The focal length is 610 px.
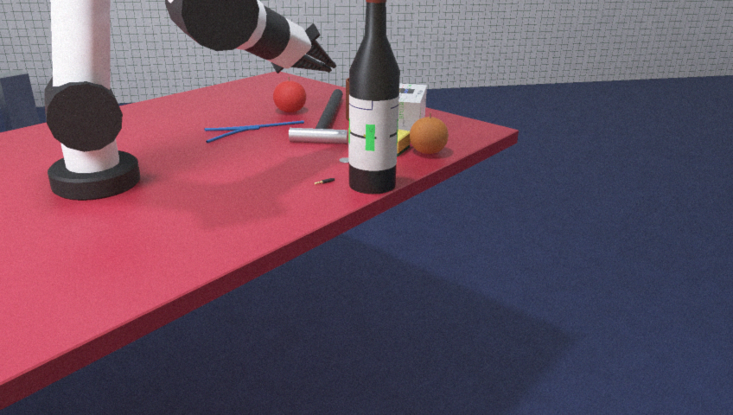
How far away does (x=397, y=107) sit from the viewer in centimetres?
91.3

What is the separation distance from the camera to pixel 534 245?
2050 millimetres

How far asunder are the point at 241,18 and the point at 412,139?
1.342 ft

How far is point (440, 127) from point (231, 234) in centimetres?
44.3

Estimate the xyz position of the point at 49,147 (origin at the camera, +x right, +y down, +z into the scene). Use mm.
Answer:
(-583, -110, 1115)

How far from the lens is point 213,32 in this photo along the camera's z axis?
0.783 metres

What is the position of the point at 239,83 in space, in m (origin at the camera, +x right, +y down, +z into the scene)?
(-0.323, -0.316, 1.546)

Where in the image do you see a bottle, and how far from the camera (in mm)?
[373, 107], 890 mm

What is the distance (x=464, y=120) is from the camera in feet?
4.255

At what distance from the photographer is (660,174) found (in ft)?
8.631

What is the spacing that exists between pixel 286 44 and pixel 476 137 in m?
0.455

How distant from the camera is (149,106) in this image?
1352 mm

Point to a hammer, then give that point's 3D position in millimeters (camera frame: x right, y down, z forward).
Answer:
[322, 126], at (-84, -156, 1170)

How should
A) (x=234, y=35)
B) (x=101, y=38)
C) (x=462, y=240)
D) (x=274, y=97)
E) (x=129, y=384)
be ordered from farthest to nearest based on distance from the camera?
(x=462, y=240), (x=129, y=384), (x=274, y=97), (x=101, y=38), (x=234, y=35)

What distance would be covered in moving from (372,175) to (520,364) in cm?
80.9

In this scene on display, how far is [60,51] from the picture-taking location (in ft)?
2.794

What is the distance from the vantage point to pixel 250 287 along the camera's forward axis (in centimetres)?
179.4

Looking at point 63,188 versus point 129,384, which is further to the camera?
point 129,384
